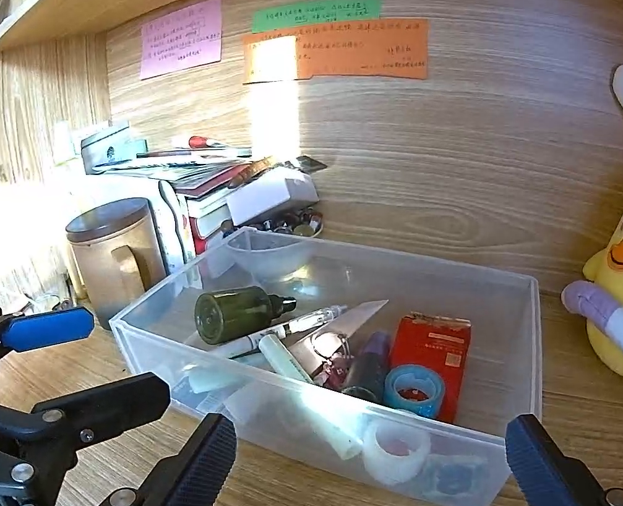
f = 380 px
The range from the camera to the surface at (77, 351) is 0.330 meters.
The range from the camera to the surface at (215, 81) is 0.432 meters.
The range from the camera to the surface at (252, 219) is 0.392 meters.
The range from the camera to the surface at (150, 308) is 0.256 meters.
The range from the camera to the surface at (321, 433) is 0.179 meters.
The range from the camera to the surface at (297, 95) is 0.399 meters.
